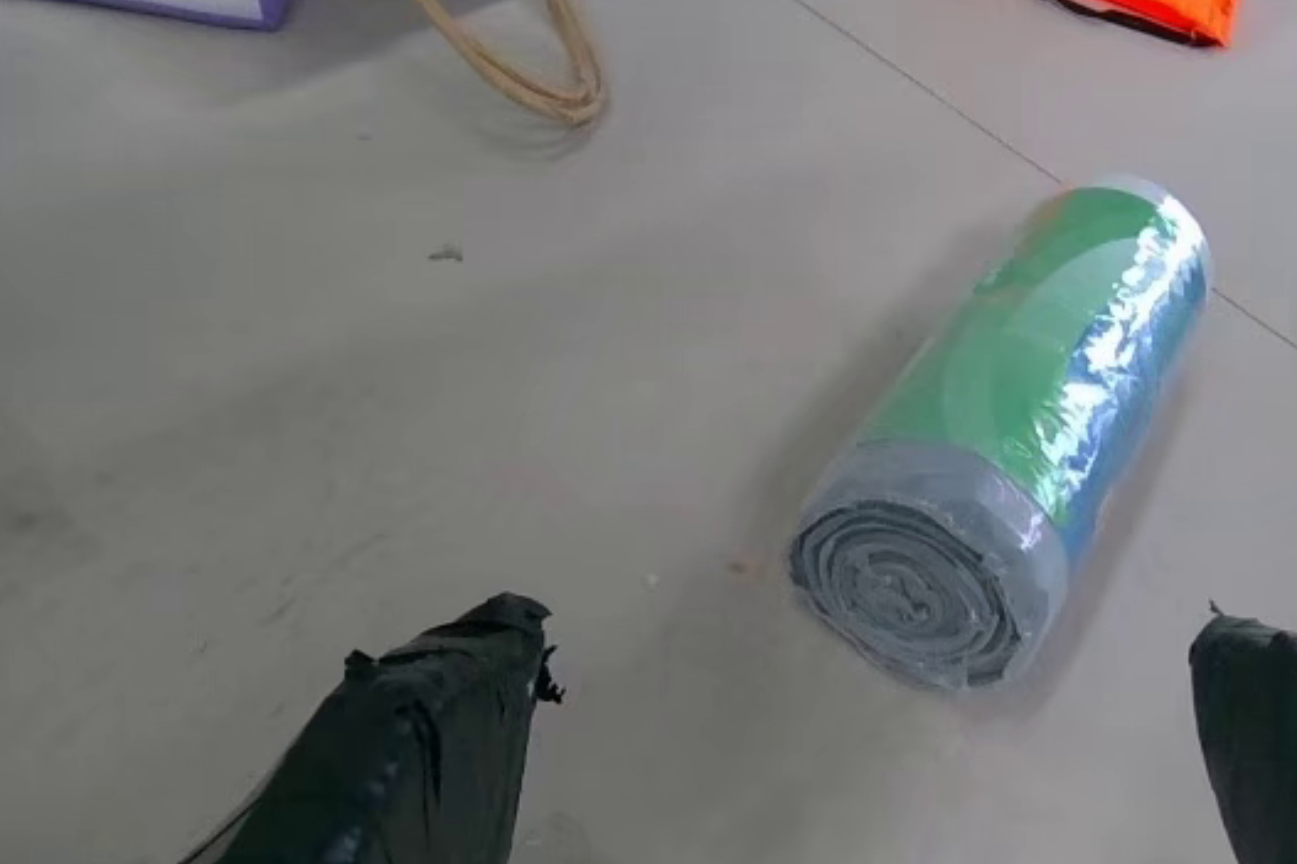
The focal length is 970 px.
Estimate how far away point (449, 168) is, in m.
0.25
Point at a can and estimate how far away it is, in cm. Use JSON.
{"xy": [1010, 427], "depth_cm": 19.0}
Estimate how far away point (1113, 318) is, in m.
0.22
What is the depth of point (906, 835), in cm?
18.3
